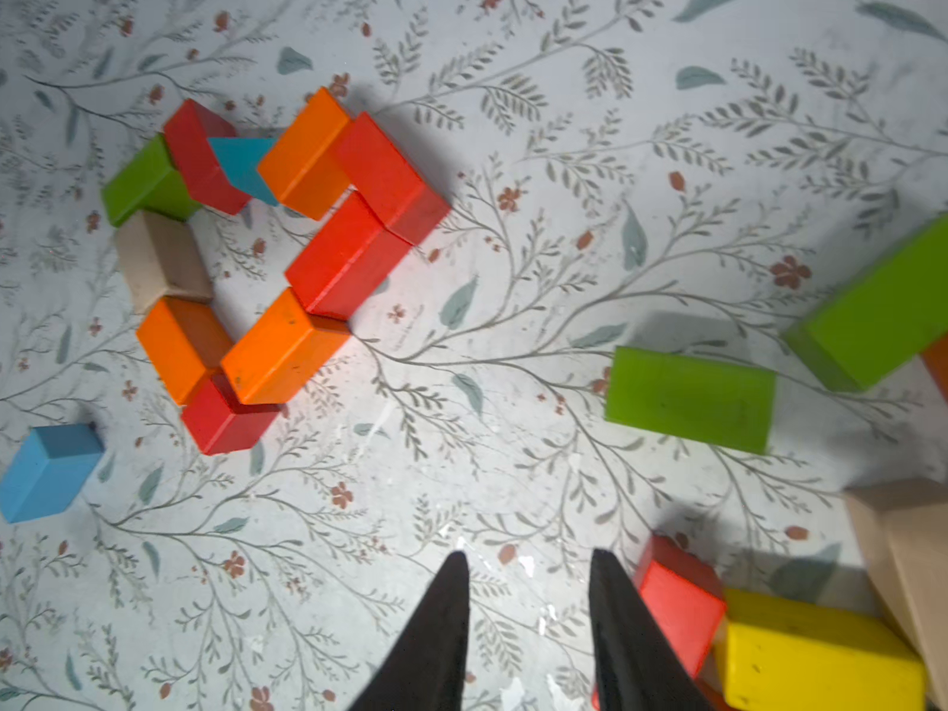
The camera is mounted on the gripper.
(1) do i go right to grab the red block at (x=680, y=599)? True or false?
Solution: true
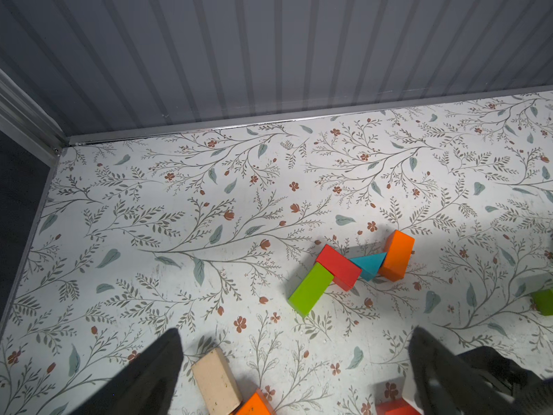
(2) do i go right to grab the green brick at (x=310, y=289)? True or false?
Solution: true
